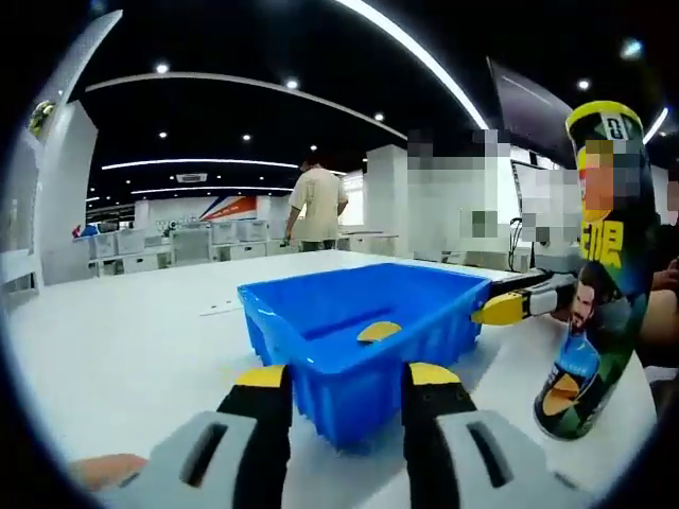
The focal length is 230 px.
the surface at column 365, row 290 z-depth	31.3 cm
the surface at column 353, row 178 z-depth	579.8 cm
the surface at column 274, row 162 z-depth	492.4 cm
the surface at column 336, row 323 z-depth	28.1 cm
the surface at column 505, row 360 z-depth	17.5 cm
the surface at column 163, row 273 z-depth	60.9 cm
